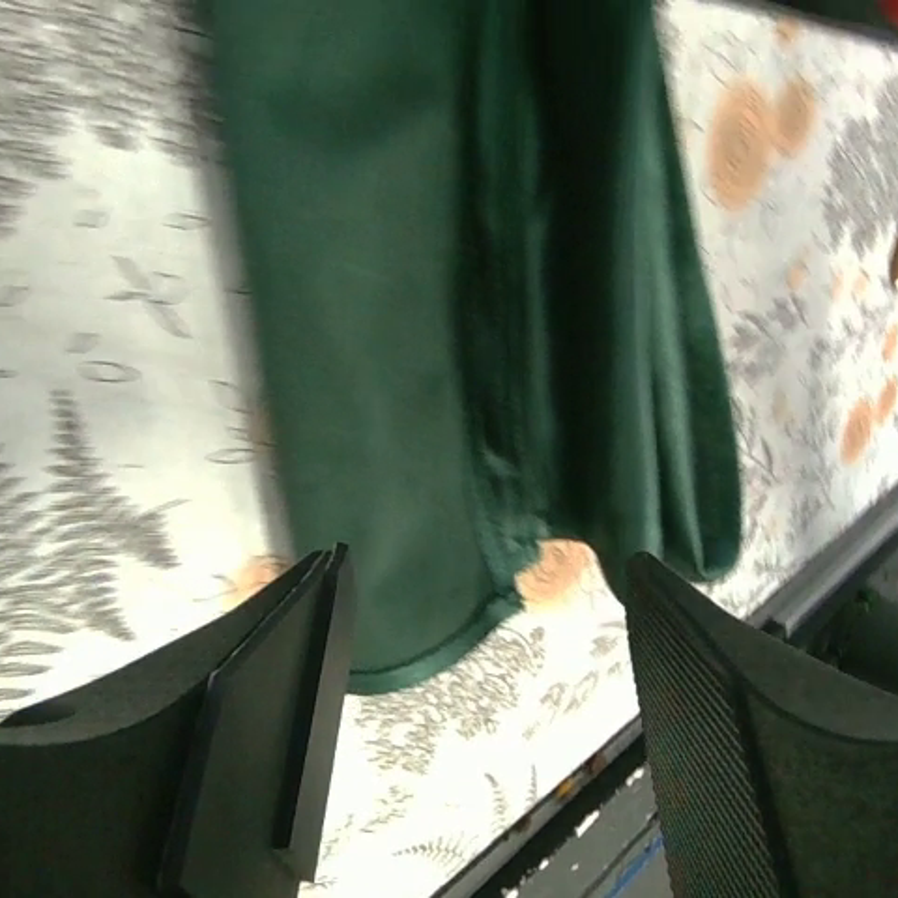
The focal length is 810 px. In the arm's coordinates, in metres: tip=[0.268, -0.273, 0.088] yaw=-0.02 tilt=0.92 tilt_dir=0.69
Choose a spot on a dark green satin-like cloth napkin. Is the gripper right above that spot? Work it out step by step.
Dark green satin-like cloth napkin: pixel (489, 335)
Going straight down, the gripper lands at: (275, 464)
Offset right in the picture ≈ 0.062 m
Offset up in the picture ≈ 0.026 m
Picture right, in the arm's axes = (cos(yaw), sin(yaw)) = (cos(-0.02), sin(-0.02)) = (1.000, -0.020)
Picture up, in the arm's axes = (-sin(yaw), cos(yaw)) = (0.020, 1.000)
Move = offset right × picture right + offset up × picture up = 0.062 × (1.000, -0.020) + 0.026 × (0.020, 1.000) = (0.063, 0.025) m
Target = tip + move = (0.268, -0.273) + (0.063, 0.025) = (0.331, -0.248) m
Distance to move = √(0.063² + 0.025²) = 0.068 m
Lined up (within 0.02 m)? 0.068 ≥ 0.02, so no
